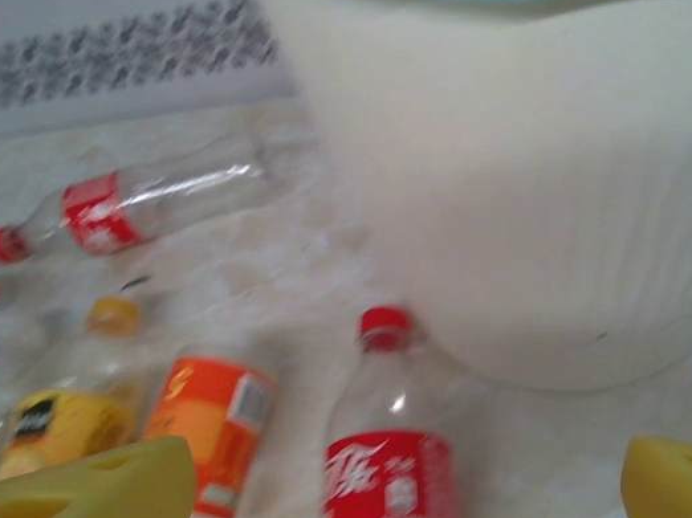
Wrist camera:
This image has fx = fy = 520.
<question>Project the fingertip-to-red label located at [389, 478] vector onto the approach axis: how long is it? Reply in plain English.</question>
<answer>9 centimeters along the approach axis.</answer>
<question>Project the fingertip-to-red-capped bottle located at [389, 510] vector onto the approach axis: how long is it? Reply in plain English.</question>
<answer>8 centimeters along the approach axis.</answer>
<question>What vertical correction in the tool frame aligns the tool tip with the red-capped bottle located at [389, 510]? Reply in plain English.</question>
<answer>The red-capped bottle located at [389, 510] is 11 centimeters down.</answer>
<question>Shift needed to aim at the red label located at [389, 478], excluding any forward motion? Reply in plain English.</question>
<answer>Shift 1 centimeter left and 11 centimeters down.</answer>
